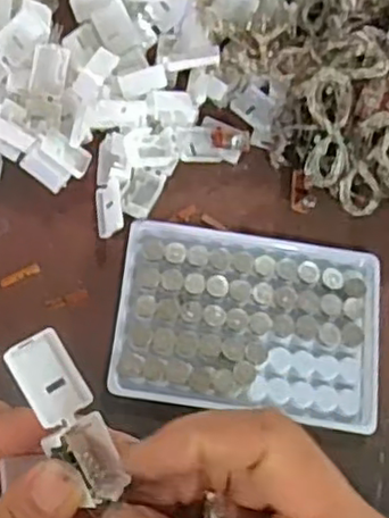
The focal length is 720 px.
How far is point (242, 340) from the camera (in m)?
0.361
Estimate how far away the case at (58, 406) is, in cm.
22.9
